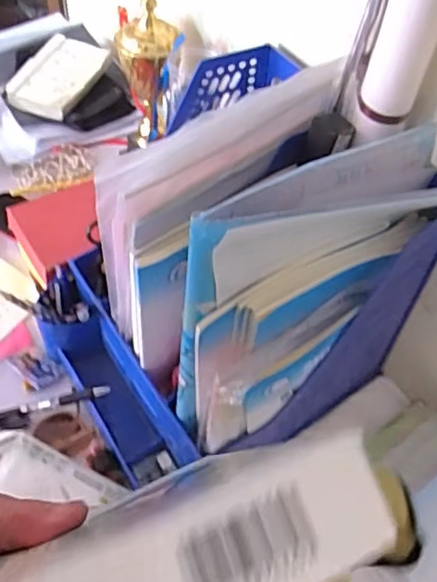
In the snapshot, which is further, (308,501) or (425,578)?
(425,578)

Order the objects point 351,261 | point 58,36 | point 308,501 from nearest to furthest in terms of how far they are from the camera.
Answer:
point 308,501
point 351,261
point 58,36

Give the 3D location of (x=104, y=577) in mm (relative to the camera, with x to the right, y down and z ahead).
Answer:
(-27, 67, 159)

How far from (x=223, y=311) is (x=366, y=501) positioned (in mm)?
267

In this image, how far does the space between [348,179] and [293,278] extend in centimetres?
8.7

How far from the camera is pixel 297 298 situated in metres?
0.450

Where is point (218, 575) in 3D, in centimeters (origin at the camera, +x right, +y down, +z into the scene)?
(0.1, 6.8, 16.3)

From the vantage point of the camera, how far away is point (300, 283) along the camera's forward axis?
1.494 feet

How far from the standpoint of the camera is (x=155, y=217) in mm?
452

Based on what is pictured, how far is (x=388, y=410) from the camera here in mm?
681

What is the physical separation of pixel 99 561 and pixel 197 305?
0.904 feet

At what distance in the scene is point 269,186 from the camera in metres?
0.398

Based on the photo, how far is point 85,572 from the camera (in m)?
0.160

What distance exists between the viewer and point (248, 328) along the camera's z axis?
17.41 inches

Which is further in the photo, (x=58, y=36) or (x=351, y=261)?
(x=58, y=36)

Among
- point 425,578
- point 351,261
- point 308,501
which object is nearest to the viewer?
point 308,501

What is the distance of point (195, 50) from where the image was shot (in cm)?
64.0

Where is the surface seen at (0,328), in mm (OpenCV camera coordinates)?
(-250, 37, 715)

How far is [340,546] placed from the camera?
172mm

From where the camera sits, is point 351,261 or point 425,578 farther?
point 425,578

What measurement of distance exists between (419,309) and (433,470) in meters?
0.147

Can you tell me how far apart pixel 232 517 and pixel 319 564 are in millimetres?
26

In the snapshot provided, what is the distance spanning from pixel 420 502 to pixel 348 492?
1.428 ft
